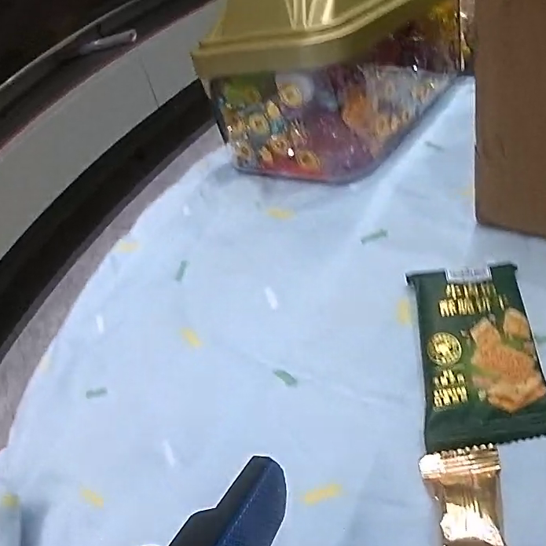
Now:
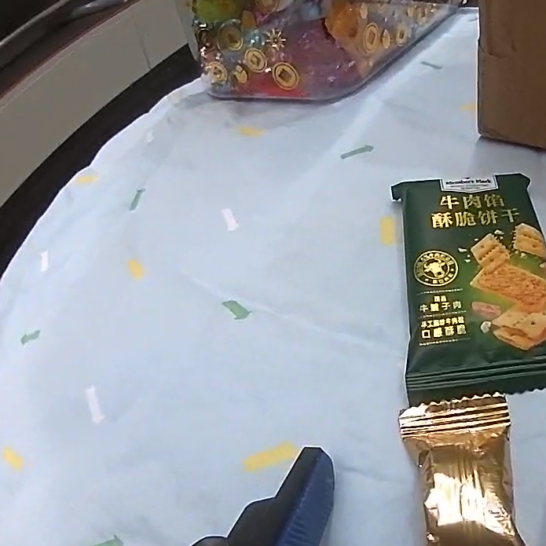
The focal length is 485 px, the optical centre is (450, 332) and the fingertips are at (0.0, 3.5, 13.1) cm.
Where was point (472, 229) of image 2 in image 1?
[471, 315]
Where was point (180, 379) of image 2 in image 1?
[241, 433]
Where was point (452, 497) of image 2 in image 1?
[460, 520]
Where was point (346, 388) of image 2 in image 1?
[376, 440]
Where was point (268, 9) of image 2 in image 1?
[290, 102]
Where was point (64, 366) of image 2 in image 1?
[132, 419]
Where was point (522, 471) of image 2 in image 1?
[509, 501]
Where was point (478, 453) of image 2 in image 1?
[477, 489]
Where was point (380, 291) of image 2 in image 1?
[400, 364]
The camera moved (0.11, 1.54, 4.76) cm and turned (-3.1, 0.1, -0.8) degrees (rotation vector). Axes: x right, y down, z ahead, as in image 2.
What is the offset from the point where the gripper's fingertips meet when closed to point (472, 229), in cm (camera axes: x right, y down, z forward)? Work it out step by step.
Same point in image 1: (471, 315)
Lens distortion: small
With the camera's turn undone = (471, 315) rotated by (3.1, -0.1, 0.8) degrees = (471, 289)
Disparity in y = 289 − 229 = 60 px
Pixels from centre = 289 − 332 = -43 px
Depth = (focal length × move down − pixels from centre × move ahead) ÷ disparity = (485 × 1.54 − (-43) × 4.76) ÷ 60 = (746.9 − (-204.68)) ÷ 60 = 951.58 ÷ 60 = 15.9 cm
Right of the camera = (x − centre x) × depth ÷ focal length = (472 − 450) × 15.9 ÷ 485 = 0.7 cm
Down from the camera = (y − centre y) × depth ÷ focal length = (229 − 332) × 15.9 ÷ 485 = -3.4 cm
Offset = (right, down, depth) − fingertips = (0.7, -3.4, 15.9) − (0.0, 3.5, 13.1) = (0.7, -6.9, 2.8) cm
Is that point where the fingertips would close? no
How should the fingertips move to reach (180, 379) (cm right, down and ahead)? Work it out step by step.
Same point in image 1: (241, 433)
Lens distortion: too large to triangulate
Depth ≈ 14.1 cm
Right of the camera ≈ -8.9 cm
Down from the camera ≈ 1.5 cm
Offset = (right, down, depth) − fingertips = (-8.9, 1.5, 14.1) − (0.0, 3.5, 13.1) = (-8.9, -2.0, 1.0) cm
Is that point where the fingertips would close? no
